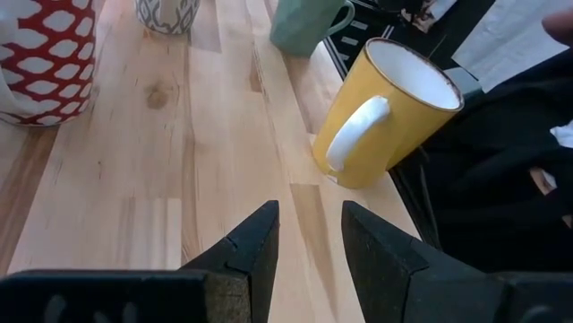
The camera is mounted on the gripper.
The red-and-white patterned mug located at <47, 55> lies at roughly 0.166 meters from the camera.
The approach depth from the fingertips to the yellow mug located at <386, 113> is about 0.116 meters.
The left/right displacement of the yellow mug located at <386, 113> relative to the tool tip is 0.061 meters to the right.
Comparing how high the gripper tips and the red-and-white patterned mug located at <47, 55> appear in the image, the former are lower.
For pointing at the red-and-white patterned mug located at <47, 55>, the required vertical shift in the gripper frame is up.
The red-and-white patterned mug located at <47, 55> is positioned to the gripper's left.
